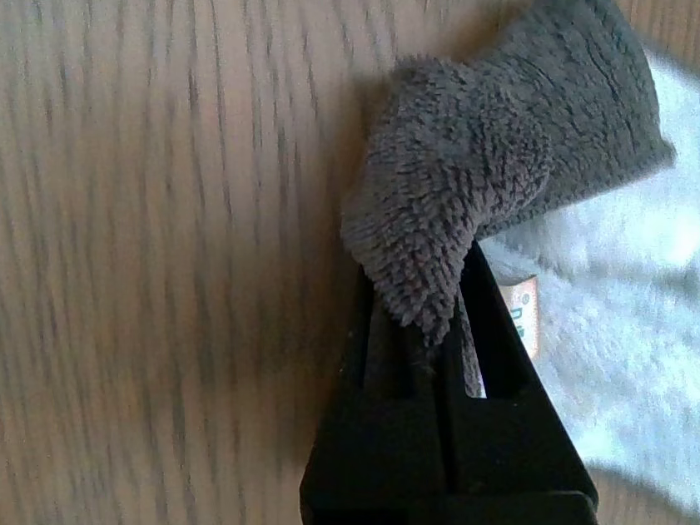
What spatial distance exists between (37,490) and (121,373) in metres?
0.030

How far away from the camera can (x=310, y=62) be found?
12.6cm

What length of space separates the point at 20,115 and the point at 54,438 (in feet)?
0.218

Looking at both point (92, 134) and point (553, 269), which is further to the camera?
point (553, 269)

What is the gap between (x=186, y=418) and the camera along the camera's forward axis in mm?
127

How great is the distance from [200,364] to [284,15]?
8.2 centimetres

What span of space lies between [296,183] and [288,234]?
1.2 centimetres

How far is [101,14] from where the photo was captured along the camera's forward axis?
0.351ft

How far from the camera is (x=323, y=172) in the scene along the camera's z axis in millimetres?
131

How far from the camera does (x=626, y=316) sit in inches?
6.46

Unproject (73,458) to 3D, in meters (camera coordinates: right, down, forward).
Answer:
(-0.060, 0.042, 0.118)

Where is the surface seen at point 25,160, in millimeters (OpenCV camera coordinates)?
(-62, -20, 105)

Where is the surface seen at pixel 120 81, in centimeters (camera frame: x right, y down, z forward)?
(-4.6, -3.7, 11.0)

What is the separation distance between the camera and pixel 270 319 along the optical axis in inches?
5.15

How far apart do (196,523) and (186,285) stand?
60mm

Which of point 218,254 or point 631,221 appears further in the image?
point 631,221

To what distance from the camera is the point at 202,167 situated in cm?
11.9

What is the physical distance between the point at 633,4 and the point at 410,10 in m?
0.085

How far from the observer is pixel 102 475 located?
122mm

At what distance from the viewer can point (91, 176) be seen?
110mm
